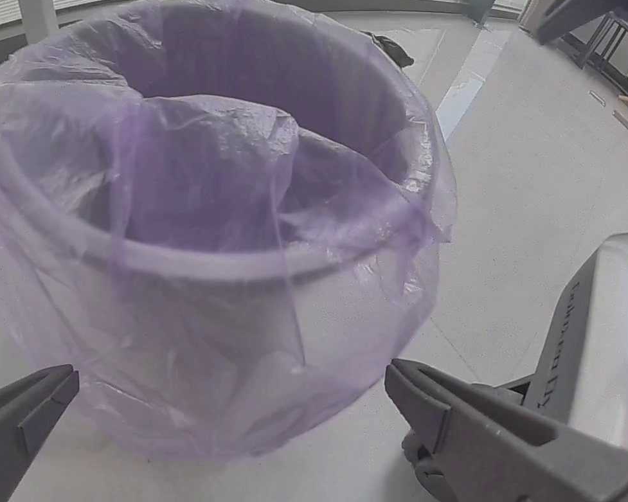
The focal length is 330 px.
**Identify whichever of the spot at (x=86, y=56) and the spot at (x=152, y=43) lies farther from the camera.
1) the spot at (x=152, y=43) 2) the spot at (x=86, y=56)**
1) the spot at (x=152, y=43)

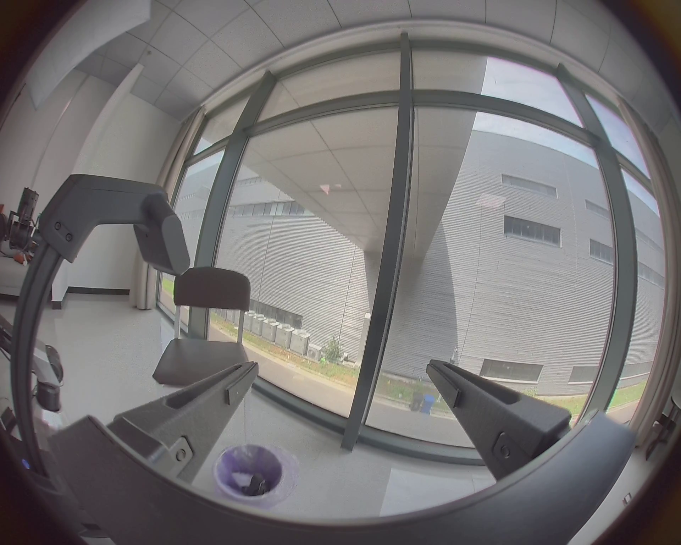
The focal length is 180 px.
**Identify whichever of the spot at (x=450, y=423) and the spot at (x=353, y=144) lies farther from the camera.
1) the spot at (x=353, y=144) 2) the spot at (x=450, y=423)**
1) the spot at (x=353, y=144)

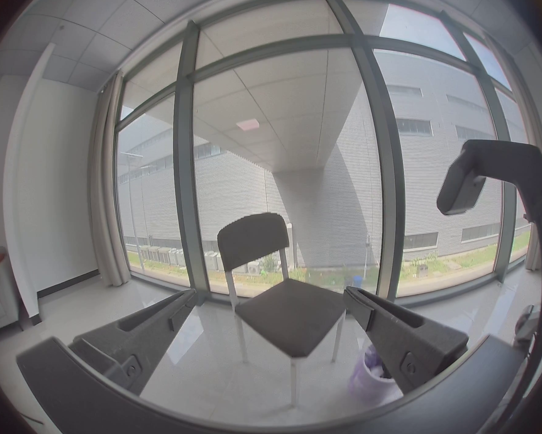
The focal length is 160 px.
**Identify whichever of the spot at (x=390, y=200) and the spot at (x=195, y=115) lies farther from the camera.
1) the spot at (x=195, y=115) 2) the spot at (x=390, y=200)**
1) the spot at (x=195, y=115)

